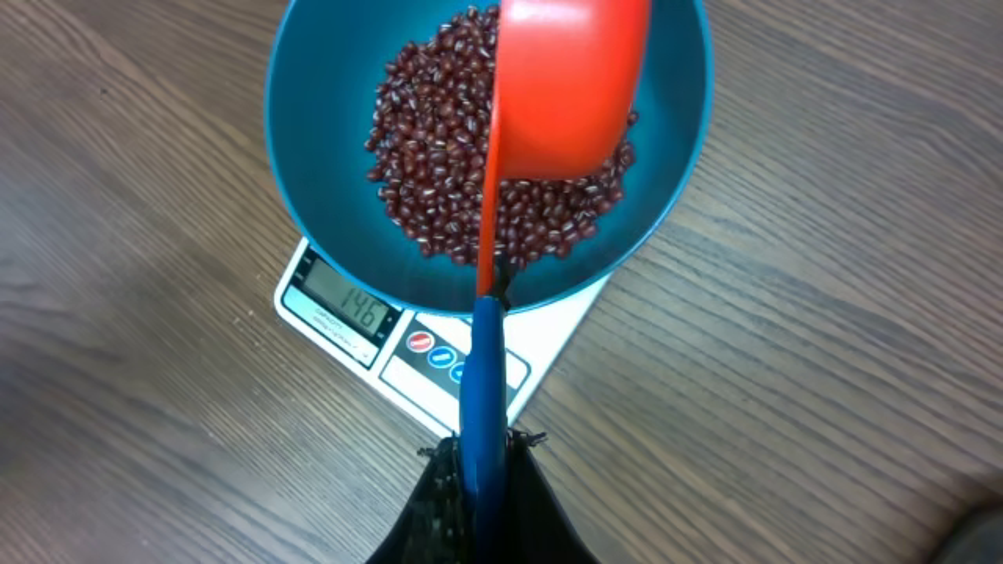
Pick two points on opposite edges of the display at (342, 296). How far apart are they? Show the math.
Real size ≈ 5.0 cm
Opposite edges: (309, 274), (380, 322)
Size in pixels = √((380 − 309)² + (322 − 274)²) = 86 px
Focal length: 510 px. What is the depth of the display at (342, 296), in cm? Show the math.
Distance from the camera = focal length × real size ÷ size in pixels = 510 × 5.0 ÷ 86 = 29.7 cm
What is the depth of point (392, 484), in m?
0.288
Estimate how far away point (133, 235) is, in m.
0.328
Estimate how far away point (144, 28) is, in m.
0.334
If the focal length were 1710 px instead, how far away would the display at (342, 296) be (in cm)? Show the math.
Distance from the camera = focal length × real size ÷ size in pixels = 1710 × 5.0 ÷ 86 = 99.4 cm
